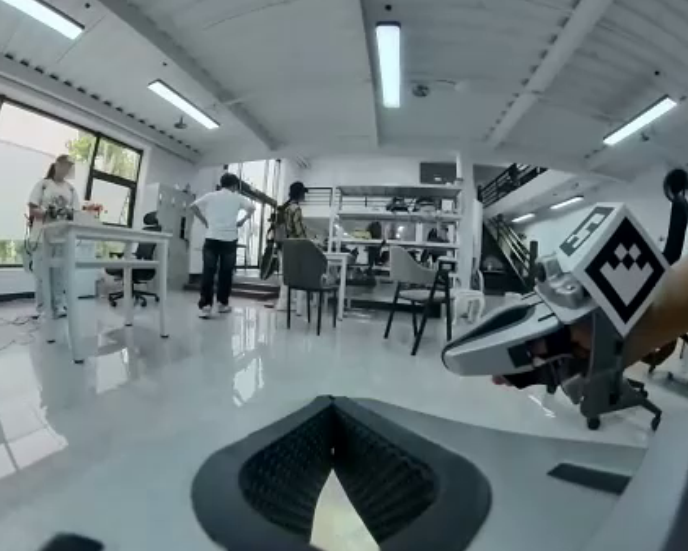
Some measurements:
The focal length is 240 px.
How far is the spot at pixel column 152, row 271 from where the picture was taken?
Approximately 2.67 m.
which is nearer, the spot at pixel column 419, row 193 or the spot at pixel column 410, row 52
The spot at pixel column 410, row 52 is closer.
For the log: distance between the spot at pixel column 396, row 134 and the spot at pixel column 167, row 198?
Somewhere around 4.11 m.
What depth would a depth sensor at the camera report for the spot at pixel column 167, row 198?
It's about 3.57 m away.
